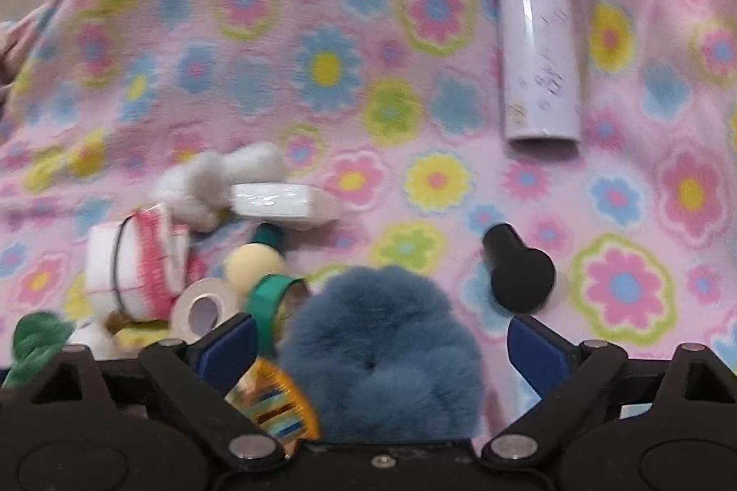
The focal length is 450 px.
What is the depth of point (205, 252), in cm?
31.7
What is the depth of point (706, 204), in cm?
23.8
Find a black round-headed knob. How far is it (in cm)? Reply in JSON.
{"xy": [522, 273], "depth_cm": 23.7}
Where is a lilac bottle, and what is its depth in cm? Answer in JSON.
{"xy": [541, 82], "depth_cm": 31.6}
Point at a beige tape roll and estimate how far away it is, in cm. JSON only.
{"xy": [206, 303], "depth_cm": 24.1}
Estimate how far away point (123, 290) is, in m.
0.246
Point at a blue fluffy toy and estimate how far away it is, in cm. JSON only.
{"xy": [375, 352], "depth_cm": 20.1}
